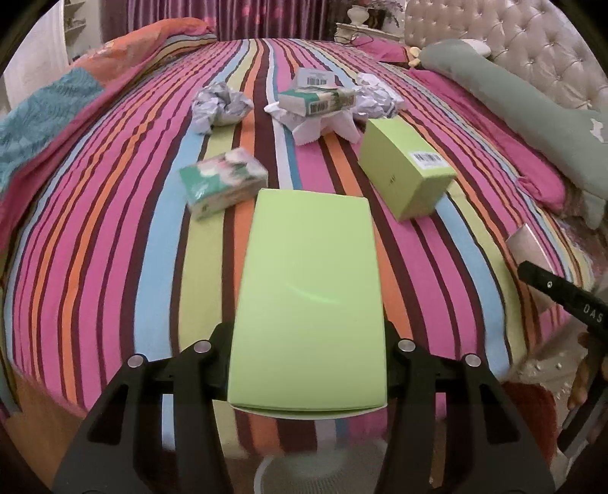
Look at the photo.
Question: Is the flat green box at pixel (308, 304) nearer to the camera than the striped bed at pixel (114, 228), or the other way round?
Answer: Looks like the flat green box.

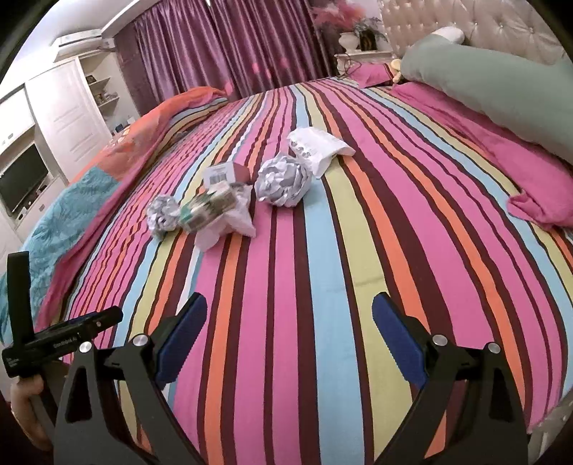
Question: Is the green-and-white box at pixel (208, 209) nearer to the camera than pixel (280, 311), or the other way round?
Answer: Looks like pixel (280, 311).

